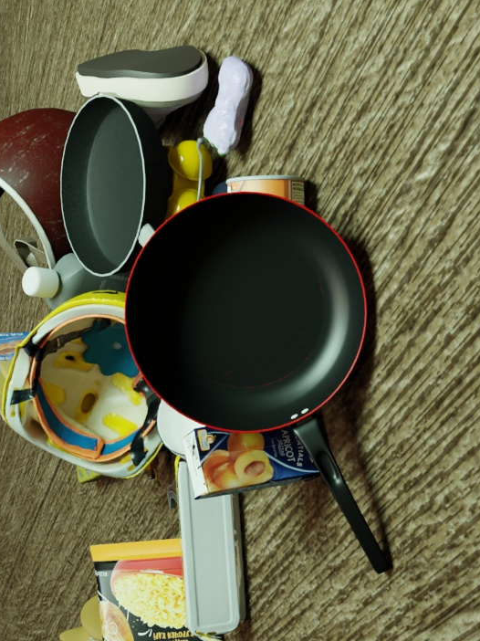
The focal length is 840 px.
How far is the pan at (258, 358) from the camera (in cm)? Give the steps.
Endpoints: (198, 201), (385, 571)
True size ≈ 36.7 cm
Size in the image = sqrt((385 - 198)^2 + (571 - 201)^2) = 415 px
Distance = focal length * true size / size in the image = 840 * 36.7 / 415 = 74.3 cm
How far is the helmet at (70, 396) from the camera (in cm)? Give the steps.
Endpoints: (98, 291), (98, 474)
True size ≈ 22.4 cm
Size in the image = 474 - 291 = 183 px
Distance = focal length * true size / size in the image = 840 * 22.4 / 183 = 102.8 cm
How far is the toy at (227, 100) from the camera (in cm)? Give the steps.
Endpoints: (242, 59), (216, 151)
True size ≈ 10.2 cm
Size in the image = sqrt((242 - 216)^2 + (151 - 59)^2) = 96 px
Distance = focal length * true size / size in the image = 840 * 10.2 / 96 = 89.2 cm
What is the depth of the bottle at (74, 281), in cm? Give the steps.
Endpoints: (34, 297), (126, 273)
True size ≈ 12.3 cm
Size in the image = sqrt((126 - 34)^2 + (297 - 273)^2) = 95 px
Distance = focal length * true size / size in the image = 840 * 12.3 / 95 = 108.8 cm
